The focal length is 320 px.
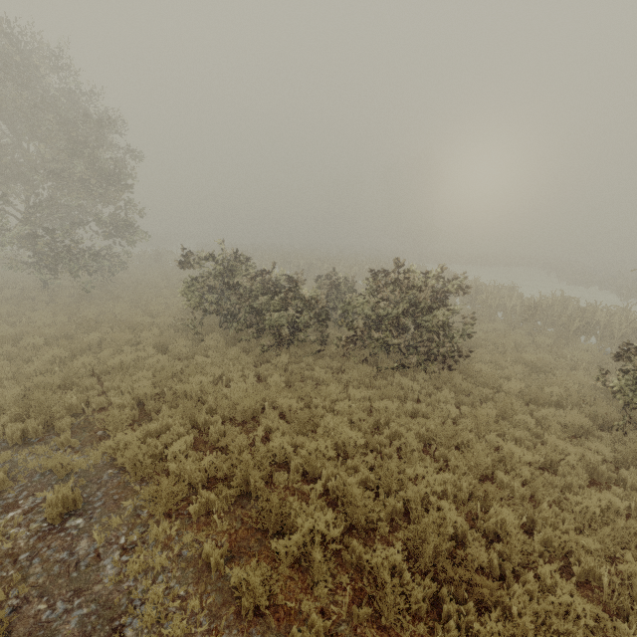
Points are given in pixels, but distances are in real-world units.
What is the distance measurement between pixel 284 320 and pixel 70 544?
723 cm

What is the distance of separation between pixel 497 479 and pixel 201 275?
11304mm

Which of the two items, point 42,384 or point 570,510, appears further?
point 42,384

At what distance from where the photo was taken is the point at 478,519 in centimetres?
536

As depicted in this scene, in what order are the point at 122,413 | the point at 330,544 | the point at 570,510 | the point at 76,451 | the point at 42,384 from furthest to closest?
the point at 42,384
the point at 122,413
the point at 76,451
the point at 570,510
the point at 330,544

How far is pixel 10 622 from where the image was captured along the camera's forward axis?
3705mm

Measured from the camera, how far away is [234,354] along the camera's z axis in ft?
33.6

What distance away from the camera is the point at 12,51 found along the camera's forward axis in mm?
13695

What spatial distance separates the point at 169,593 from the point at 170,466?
205 cm

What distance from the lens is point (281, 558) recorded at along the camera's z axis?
4.48 meters

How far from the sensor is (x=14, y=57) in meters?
13.0

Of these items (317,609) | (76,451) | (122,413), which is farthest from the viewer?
(122,413)

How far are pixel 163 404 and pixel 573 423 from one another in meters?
9.62

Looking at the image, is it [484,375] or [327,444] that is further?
[484,375]

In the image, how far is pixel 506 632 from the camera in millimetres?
3346

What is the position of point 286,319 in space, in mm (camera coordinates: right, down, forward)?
(-1091, 50, 10742)

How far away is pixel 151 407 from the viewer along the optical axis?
7.82m

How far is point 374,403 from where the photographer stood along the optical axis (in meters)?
7.77

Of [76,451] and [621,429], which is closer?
[76,451]

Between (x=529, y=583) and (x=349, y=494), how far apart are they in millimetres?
2508

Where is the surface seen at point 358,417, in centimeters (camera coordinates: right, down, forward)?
(99, 242, 779)

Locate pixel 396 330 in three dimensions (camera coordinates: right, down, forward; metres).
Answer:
(2.55, 0.41, 10.41)

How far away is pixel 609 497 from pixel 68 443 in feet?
33.3
